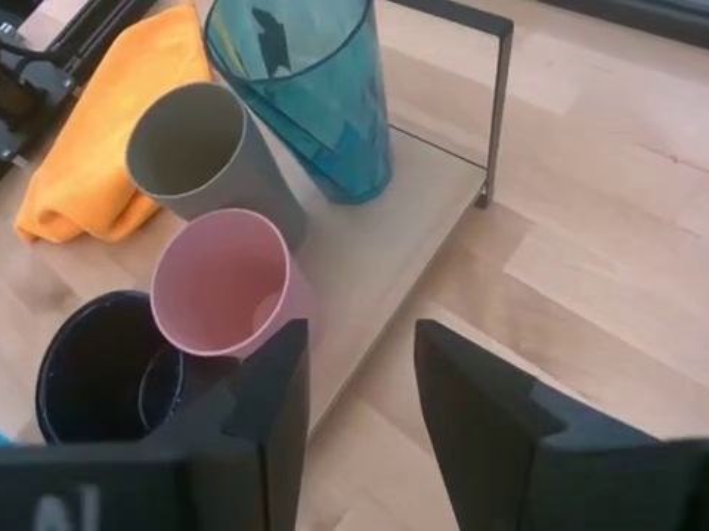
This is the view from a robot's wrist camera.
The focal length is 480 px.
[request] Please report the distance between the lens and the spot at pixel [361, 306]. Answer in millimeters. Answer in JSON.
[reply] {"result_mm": 345}
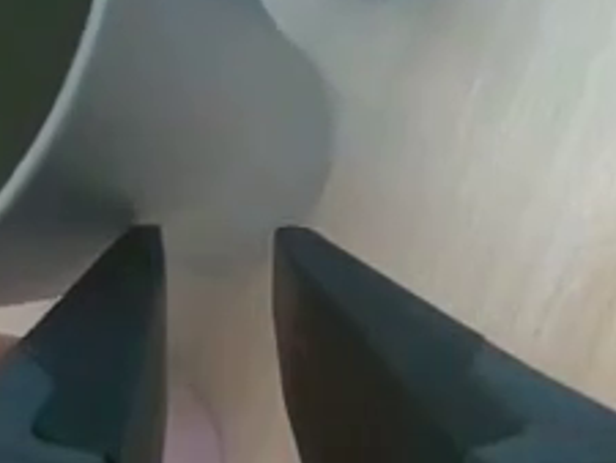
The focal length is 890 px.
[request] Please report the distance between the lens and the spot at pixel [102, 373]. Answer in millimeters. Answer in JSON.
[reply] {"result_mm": 69}
